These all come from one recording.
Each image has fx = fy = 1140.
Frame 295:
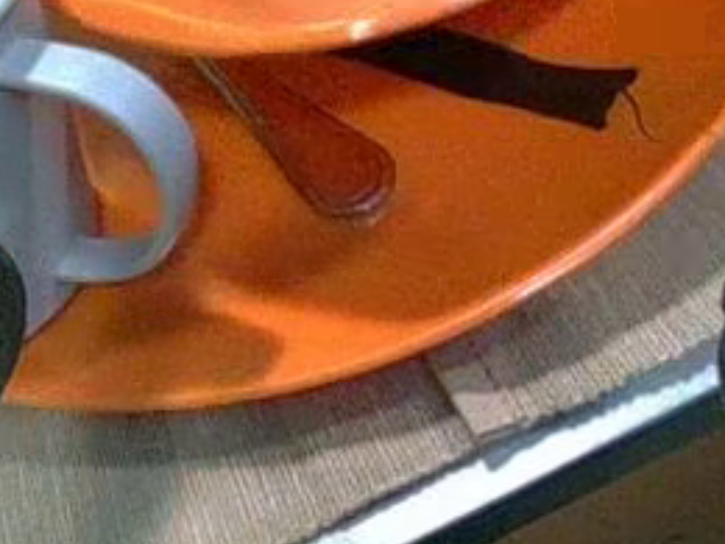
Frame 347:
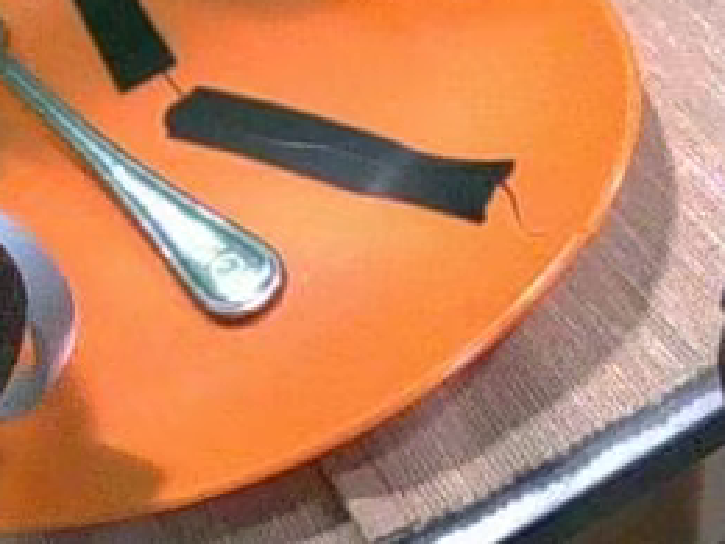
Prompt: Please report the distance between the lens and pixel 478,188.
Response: 25.1 cm

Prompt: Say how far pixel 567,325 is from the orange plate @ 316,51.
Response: 9.9 cm

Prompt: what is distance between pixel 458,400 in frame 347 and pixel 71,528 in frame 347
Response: 7.9 cm

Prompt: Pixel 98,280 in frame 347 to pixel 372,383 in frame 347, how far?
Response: 7.5 cm

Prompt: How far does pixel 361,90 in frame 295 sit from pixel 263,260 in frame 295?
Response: 5.1 cm

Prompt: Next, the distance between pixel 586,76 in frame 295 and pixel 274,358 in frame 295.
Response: 9.1 cm

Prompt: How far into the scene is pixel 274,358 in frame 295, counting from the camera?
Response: 22.3 cm

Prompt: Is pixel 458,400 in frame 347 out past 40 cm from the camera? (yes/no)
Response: no

